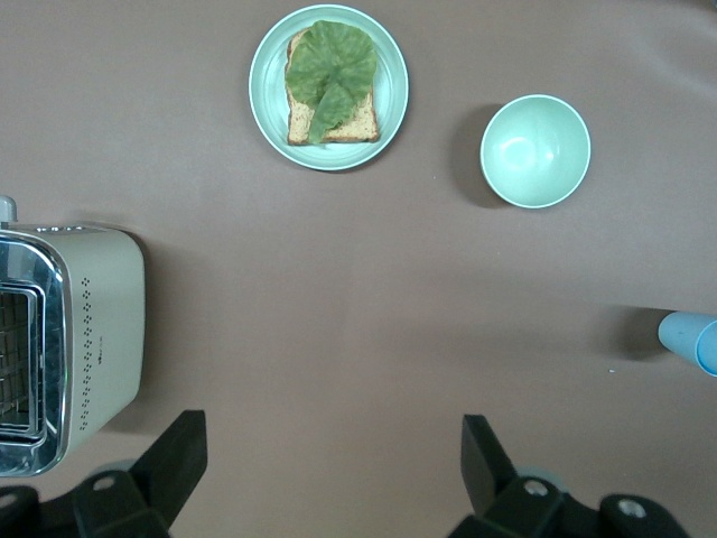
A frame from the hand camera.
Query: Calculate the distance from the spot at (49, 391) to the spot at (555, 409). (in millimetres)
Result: 634mm
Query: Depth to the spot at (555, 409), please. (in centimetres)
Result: 62.9cm
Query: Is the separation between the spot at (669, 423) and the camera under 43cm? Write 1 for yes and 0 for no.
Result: 0
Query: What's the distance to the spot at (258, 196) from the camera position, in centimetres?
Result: 58.0cm
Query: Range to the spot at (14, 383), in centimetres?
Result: 47.7cm
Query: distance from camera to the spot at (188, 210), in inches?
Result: 22.9in
